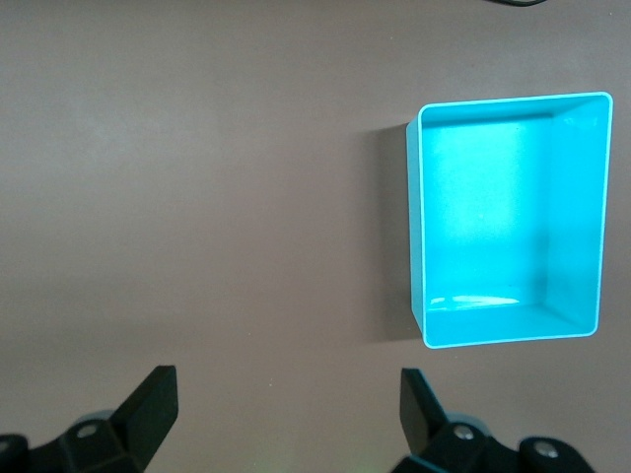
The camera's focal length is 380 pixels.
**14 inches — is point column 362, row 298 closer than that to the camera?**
no

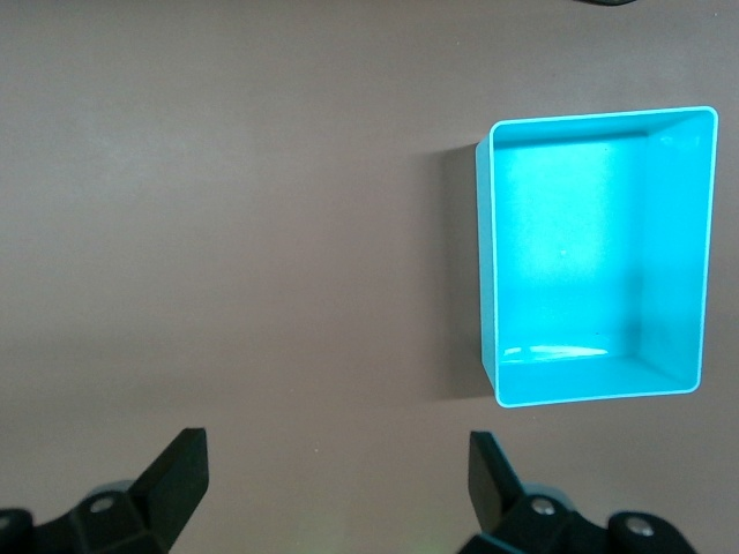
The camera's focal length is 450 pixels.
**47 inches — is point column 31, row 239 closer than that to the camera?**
yes

